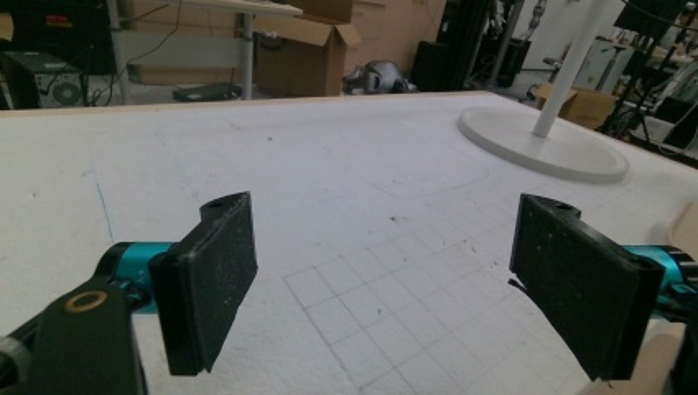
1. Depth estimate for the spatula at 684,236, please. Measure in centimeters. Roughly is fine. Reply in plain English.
Close to 31 cm.
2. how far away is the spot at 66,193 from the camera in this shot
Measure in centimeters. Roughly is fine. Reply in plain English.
Estimated at 22 cm.
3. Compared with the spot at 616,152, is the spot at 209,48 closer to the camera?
No.
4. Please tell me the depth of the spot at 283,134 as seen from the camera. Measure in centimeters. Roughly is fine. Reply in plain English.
The depth is 37 cm.
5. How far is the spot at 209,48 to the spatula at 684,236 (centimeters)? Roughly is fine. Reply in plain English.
Somewhere around 189 cm.
